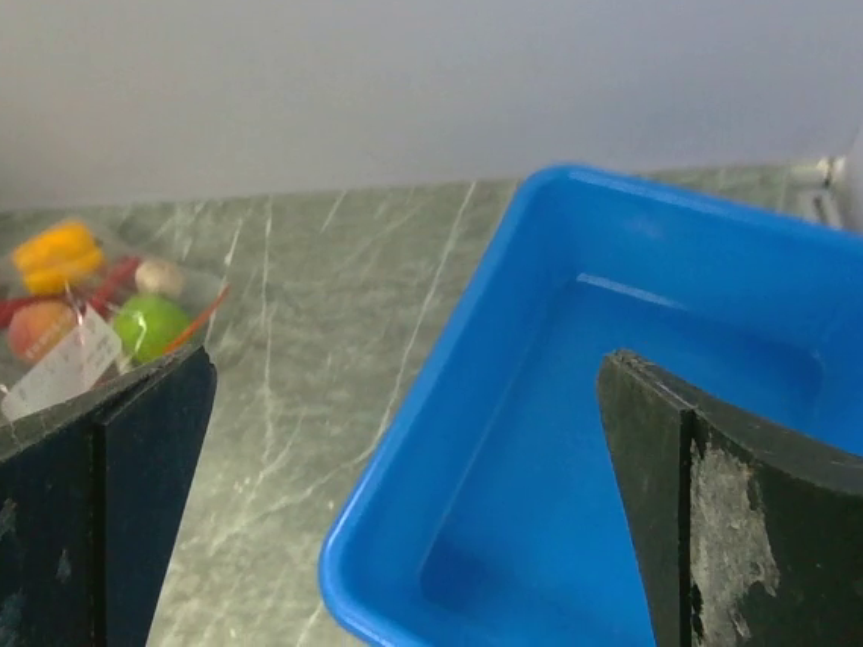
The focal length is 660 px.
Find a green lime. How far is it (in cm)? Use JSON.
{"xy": [149, 325], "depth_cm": 63.9}
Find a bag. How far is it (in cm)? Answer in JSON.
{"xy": [78, 320], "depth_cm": 64.6}
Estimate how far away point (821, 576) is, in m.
0.065
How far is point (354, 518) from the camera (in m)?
0.433
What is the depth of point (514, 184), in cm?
72.6
